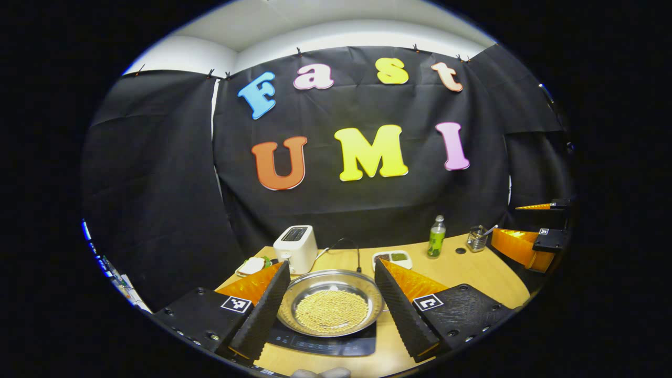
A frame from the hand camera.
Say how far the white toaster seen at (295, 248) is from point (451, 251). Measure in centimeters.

62.2 cm.

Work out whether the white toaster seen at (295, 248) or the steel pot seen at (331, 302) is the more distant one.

The white toaster.

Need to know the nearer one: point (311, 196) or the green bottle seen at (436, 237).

The green bottle seen at (436, 237).

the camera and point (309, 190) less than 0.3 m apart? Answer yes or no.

No.

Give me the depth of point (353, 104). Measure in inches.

29.3 in.

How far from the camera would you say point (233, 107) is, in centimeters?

78.1 cm.

